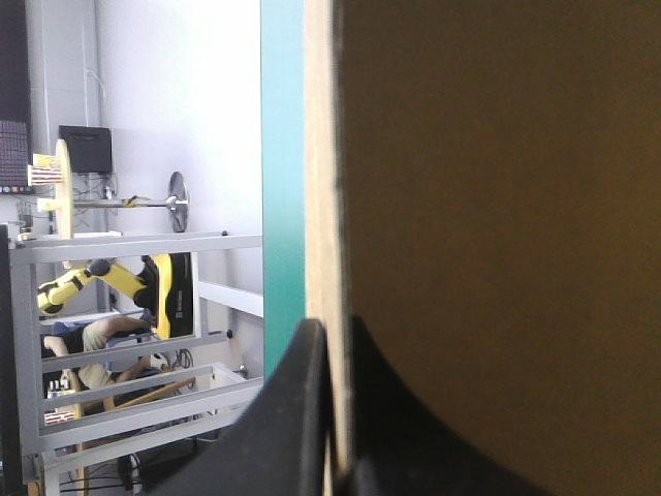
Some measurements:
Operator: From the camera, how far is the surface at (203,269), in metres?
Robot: 3.383 m
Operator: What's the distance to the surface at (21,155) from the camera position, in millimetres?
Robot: 4313 mm
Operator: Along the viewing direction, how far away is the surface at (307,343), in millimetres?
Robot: 102 mm
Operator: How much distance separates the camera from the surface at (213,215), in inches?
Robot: 120.9 in
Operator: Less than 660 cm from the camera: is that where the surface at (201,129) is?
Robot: Yes
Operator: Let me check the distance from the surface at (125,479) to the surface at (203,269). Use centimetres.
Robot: 127.9 cm
